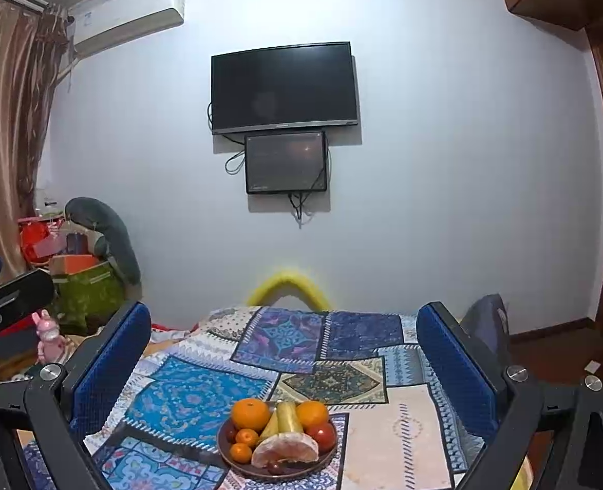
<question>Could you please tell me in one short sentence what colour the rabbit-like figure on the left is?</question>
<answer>The rabbit-like figure is pink.</answer>
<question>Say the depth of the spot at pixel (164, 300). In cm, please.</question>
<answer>About 176.2 cm</answer>
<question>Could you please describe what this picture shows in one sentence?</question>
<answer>A room with a patchwork-patterned cloth holding a dish of fruit in front of a pale wall with two dark screens, seen between two black and blue gripper fingers.</answer>
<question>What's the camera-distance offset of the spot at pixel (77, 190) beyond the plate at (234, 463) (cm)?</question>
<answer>About 130.9 cm</answer>
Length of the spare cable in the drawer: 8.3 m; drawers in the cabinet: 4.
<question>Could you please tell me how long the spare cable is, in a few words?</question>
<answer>8.3 m long</answer>
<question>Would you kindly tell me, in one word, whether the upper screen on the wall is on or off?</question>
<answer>Off</answer>
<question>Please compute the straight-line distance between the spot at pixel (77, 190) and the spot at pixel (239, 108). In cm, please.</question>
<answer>About 125.4 cm</answer>
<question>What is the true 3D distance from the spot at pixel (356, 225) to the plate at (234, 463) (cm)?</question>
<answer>About 130.7 cm</answer>
